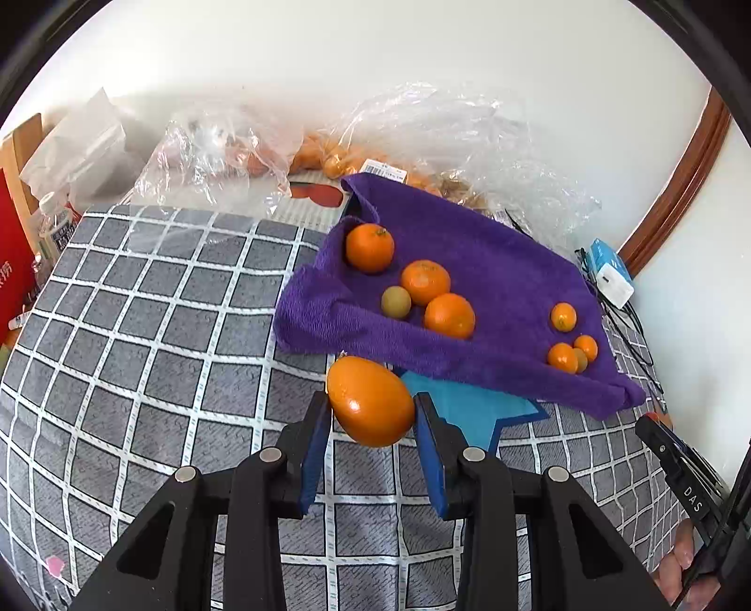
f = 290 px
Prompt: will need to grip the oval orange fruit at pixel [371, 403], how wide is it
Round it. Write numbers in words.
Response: Three centimetres

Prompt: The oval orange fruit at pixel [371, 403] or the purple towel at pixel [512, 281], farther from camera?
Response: The purple towel

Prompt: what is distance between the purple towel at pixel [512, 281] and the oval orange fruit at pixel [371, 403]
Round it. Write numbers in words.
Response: Twenty-eight centimetres

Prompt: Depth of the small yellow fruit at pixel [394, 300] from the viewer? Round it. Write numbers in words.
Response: Twenty-one centimetres

